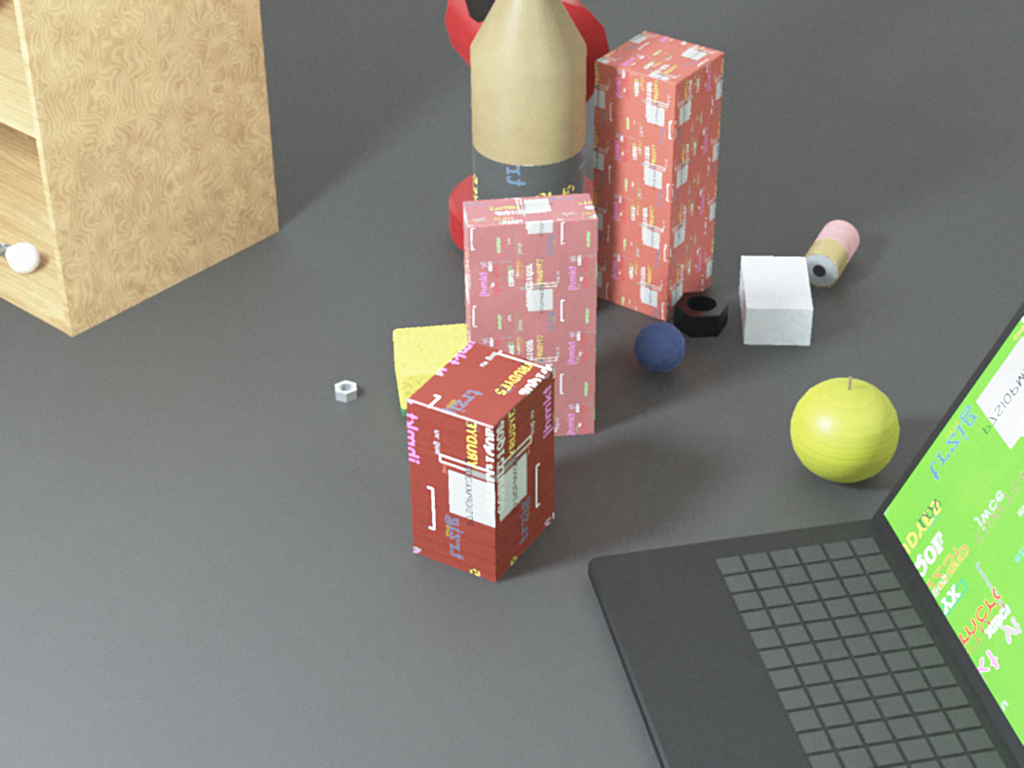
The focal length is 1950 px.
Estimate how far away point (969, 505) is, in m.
1.264
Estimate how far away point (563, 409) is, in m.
1.444
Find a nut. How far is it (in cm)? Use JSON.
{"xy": [346, 391], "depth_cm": 149.5}
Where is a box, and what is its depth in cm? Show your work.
Location: (482, 459)
Opposite edges: (480, 344), (480, 576)
Size in pixels = 576 − 344 = 232 px
Real size ≈ 15.7 cm
Depth = focal length × real size ÷ size in pixels = 1950 × 15.7 ÷ 232 = 132.0 cm
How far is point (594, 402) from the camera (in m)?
1.443
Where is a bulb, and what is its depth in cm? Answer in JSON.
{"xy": [20, 256], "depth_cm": 163.5}
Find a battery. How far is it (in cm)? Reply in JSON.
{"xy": [831, 253], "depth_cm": 161.7}
